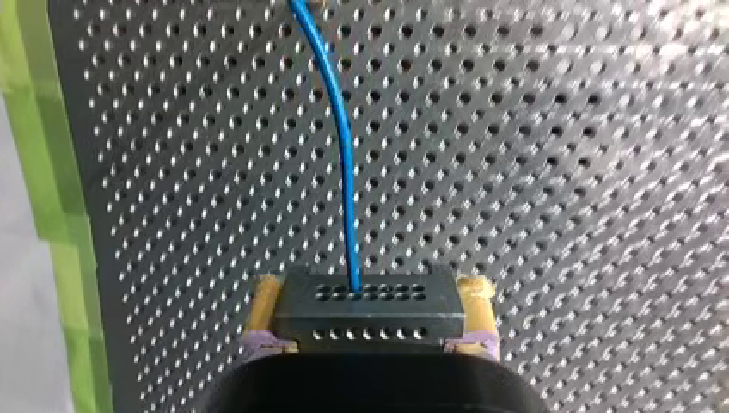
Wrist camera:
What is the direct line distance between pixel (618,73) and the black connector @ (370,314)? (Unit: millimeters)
About 284 millimeters
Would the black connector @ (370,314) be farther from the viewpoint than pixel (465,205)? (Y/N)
N
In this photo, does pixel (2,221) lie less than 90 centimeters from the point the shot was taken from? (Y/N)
Y
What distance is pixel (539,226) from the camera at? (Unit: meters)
About 0.36 meters
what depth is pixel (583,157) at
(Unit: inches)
About 14 inches
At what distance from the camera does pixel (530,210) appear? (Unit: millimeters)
About 360 millimeters
